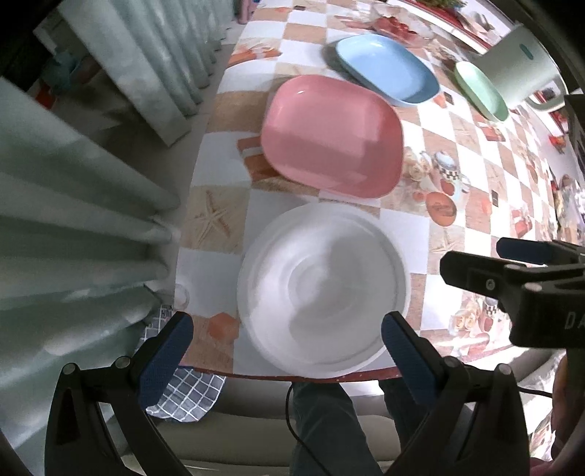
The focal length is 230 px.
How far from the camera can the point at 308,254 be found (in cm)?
20.4

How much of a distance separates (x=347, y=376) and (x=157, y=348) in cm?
19.9

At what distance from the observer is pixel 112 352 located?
43.1 centimetres

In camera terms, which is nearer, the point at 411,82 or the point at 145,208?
the point at 411,82

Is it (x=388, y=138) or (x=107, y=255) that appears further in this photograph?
(x=107, y=255)

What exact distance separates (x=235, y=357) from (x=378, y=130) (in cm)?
28.2

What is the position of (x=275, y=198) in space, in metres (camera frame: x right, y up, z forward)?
(-0.011, 0.047, 0.207)

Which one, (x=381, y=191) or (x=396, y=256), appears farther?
(x=381, y=191)

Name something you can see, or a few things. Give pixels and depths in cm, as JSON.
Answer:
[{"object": "white bowl", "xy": [322, 288], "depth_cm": 20.5}, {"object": "pink plate", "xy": [331, 136], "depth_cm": 21.1}]

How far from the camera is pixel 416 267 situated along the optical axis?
213mm

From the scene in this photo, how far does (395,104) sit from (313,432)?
0.482 m

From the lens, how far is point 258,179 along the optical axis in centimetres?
20.7

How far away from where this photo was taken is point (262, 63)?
216mm

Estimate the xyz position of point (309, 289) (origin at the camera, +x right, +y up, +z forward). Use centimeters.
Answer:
(2.0, -3.8, 20.4)

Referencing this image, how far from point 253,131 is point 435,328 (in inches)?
11.70

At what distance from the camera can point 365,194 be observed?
194 mm

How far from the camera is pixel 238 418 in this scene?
0.561m

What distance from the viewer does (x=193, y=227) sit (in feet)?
0.661
